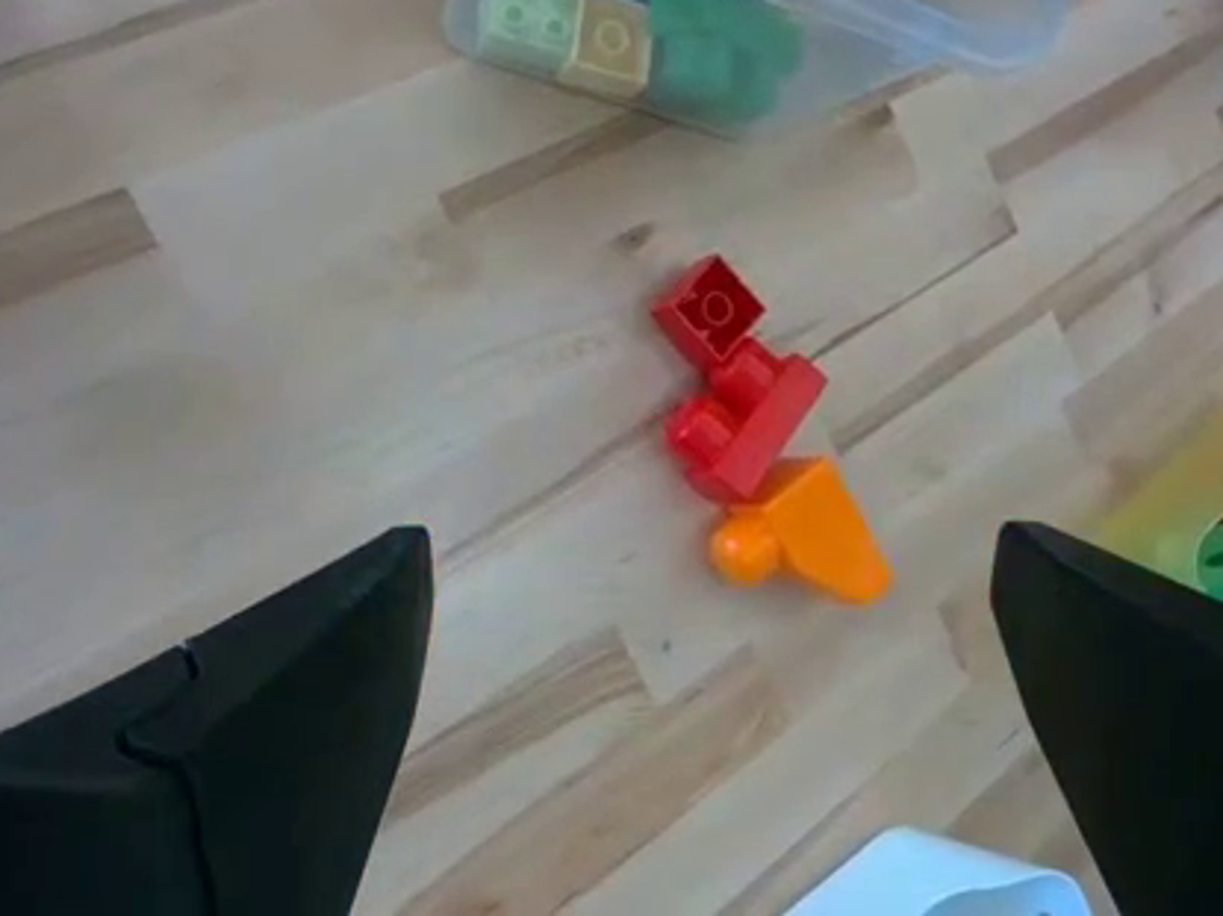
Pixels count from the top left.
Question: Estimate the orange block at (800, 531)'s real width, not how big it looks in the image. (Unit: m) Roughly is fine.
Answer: 0.06 metres

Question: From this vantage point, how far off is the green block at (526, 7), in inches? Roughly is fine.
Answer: 14 inches

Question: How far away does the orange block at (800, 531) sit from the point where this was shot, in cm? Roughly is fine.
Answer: 38 centimetres

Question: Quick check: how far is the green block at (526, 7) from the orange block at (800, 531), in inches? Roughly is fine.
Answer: 9 inches

